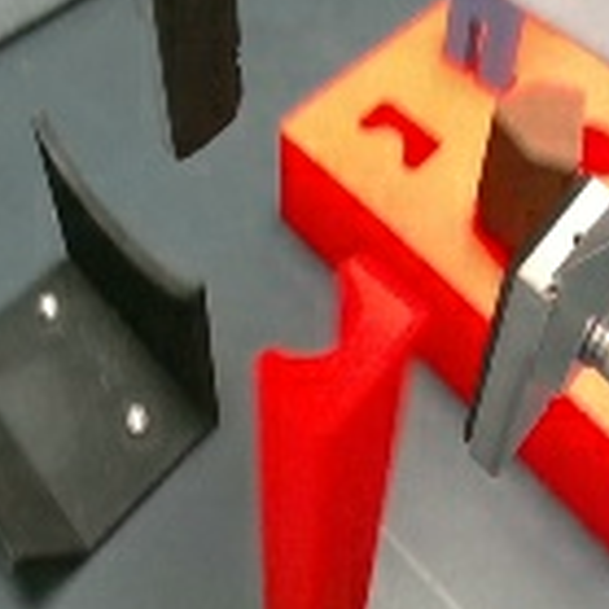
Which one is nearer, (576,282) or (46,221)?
(576,282)

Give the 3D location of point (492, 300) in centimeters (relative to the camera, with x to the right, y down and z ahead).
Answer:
(8.6, -0.1, 31.3)

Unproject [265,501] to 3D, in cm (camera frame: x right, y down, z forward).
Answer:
(-1.1, 4.2, 19.3)

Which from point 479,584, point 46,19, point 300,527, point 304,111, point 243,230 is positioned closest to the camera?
point 300,527

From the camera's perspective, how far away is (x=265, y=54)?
488mm

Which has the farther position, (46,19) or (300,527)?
(46,19)

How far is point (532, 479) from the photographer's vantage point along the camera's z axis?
12.60 inches

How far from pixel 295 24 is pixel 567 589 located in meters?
0.349

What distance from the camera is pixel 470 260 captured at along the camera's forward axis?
0.321m

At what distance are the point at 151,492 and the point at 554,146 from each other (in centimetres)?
20.9

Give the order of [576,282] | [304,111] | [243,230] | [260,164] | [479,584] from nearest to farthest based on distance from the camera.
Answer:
1. [576,282]
2. [479,584]
3. [304,111]
4. [243,230]
5. [260,164]

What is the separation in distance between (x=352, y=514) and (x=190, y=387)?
14.4 cm

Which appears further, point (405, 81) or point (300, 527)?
point (405, 81)

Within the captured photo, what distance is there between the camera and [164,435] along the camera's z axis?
321mm

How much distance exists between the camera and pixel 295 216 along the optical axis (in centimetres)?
39.3

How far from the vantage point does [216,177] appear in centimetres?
42.3

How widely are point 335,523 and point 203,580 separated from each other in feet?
0.409

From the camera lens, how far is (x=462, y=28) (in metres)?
0.385

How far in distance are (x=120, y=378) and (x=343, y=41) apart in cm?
26.1

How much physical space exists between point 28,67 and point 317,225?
23.7cm

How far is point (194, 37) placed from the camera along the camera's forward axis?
0.145m

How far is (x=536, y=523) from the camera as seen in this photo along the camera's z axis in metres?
0.308

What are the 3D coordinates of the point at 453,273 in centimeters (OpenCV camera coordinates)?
(6.8, -1.0, 31.6)
